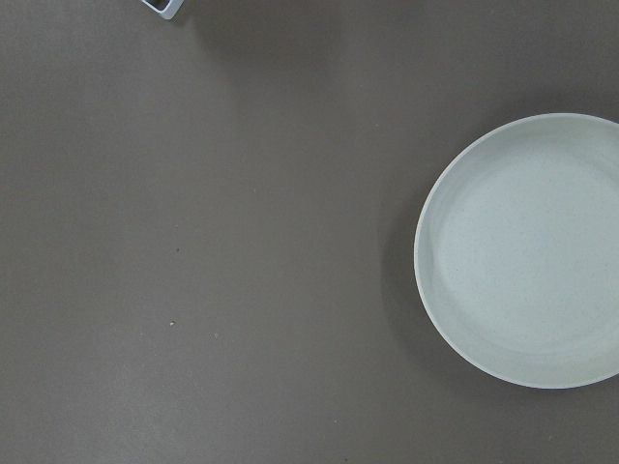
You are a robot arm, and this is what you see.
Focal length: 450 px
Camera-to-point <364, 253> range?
0.354 meters

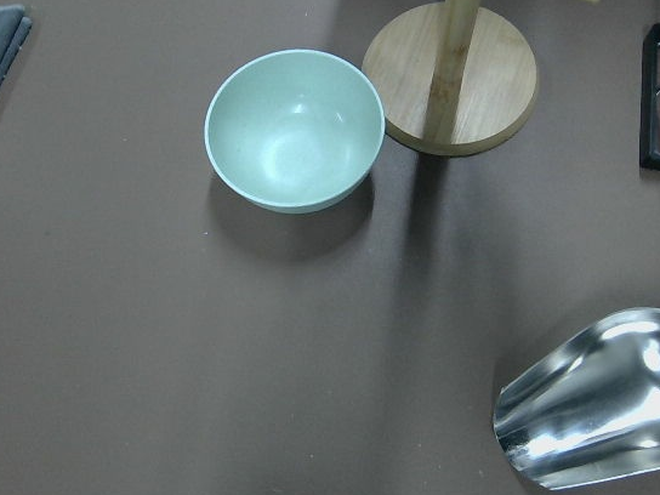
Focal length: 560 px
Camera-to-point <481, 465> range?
0.384 meters

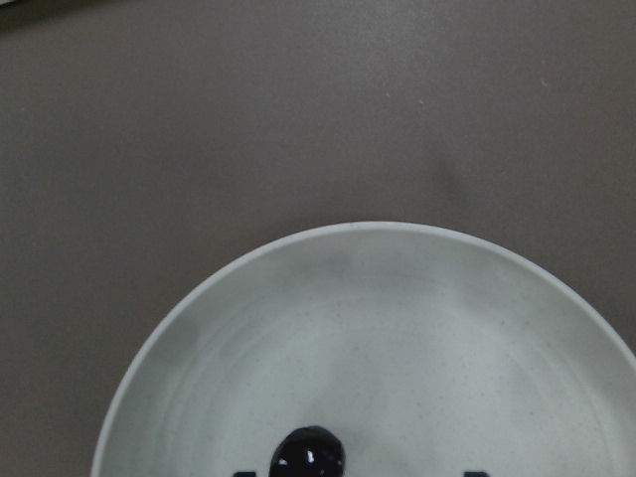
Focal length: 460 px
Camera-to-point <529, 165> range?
0.192 meters

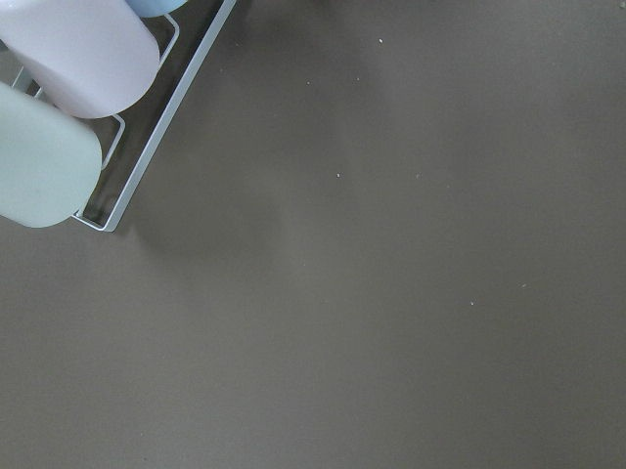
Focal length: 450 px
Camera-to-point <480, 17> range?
0.345 meters

